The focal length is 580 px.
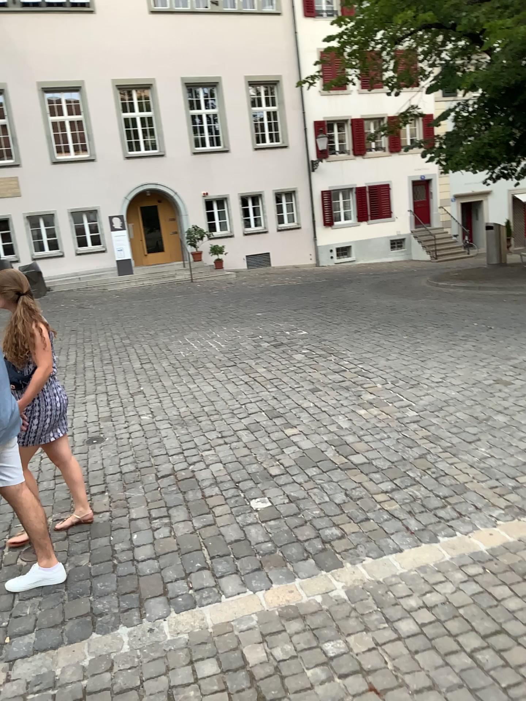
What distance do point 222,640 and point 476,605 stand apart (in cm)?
116

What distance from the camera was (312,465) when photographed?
4.28 meters

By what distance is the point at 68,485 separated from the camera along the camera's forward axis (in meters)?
3.70

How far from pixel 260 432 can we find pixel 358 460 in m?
1.00

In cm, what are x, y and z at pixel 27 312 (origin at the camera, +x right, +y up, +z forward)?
(-135, 21, 333)

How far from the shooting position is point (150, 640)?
8.67 feet

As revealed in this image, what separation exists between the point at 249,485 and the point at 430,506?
1.23 m

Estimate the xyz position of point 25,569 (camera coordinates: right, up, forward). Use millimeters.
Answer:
(-1368, -1264, 3342)

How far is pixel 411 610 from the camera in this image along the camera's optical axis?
267cm

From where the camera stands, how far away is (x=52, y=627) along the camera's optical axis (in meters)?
2.80

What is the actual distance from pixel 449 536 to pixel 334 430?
1734mm

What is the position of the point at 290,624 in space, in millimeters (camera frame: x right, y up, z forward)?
(120, -1255, 2660)

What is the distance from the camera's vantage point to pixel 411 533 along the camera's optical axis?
3.30 m

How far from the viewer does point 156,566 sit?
10.5 feet

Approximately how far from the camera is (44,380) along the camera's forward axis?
3.50 metres

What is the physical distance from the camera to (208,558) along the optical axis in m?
3.25

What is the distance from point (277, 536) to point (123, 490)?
4.29 feet
